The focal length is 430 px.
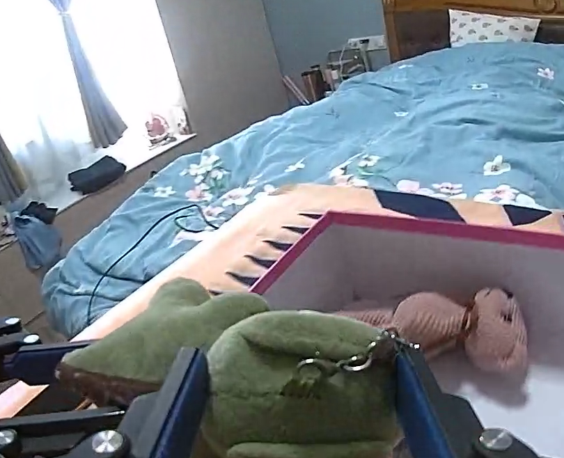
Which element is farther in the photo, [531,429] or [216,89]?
[216,89]

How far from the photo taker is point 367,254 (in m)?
0.390

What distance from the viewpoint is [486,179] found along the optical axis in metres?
0.747

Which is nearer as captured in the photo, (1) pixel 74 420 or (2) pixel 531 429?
(1) pixel 74 420

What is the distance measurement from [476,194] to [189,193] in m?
0.768

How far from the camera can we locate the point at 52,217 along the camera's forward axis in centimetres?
198.3

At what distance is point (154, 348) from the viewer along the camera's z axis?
140 mm

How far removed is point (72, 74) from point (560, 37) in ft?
8.303

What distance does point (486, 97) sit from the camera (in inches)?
39.89

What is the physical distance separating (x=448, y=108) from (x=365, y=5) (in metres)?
1.560

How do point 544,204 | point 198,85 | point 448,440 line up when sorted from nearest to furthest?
point 448,440 → point 544,204 → point 198,85

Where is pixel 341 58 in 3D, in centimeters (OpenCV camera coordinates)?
(35.5, -104.2, 245.6)

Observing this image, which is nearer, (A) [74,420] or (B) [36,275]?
(A) [74,420]

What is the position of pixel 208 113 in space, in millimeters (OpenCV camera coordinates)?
(-462, -725, 2600)

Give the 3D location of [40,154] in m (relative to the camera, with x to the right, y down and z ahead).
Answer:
(-1.395, -0.440, 2.166)

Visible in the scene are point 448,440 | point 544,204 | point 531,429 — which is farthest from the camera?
point 544,204

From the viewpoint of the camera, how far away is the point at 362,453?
0.102 meters

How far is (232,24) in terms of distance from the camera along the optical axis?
2.577 m

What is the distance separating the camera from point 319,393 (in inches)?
4.13

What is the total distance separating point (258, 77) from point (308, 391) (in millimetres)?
2911

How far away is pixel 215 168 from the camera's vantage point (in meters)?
1.271

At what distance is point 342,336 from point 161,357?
65mm

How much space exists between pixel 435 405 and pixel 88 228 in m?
2.304
